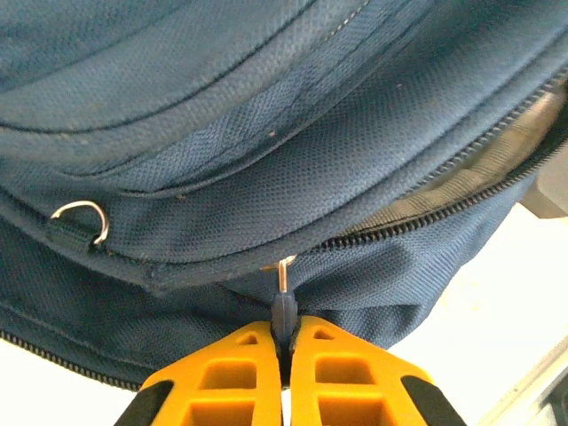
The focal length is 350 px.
Can you tell me whether pixel 561,327 or pixel 532,30 is closer to the camera?
That would be pixel 532,30.
depth of pixel 420,244
Somewhere near 3.6 in.
What depth does the camera see pixel 450,120 at?
About 2.8 in.
How far away does pixel 297,220 sit from the point where this was shot?
Roughly 3.0 in from the viewpoint.
